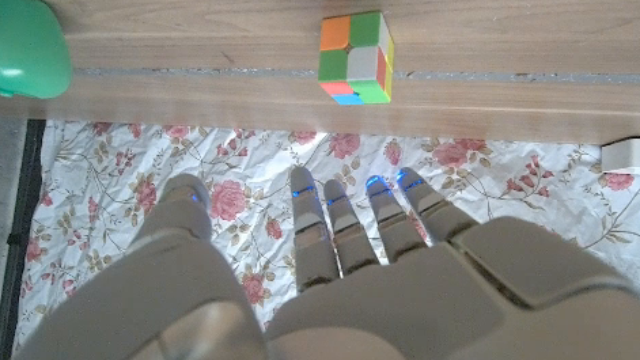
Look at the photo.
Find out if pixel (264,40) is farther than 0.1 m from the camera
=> yes
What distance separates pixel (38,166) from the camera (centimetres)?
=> 82.4 cm
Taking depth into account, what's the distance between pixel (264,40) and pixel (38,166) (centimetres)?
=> 82.2 cm
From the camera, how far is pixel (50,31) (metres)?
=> 0.280 m
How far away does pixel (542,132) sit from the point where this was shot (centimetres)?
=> 45.2 cm
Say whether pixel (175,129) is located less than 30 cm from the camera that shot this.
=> no
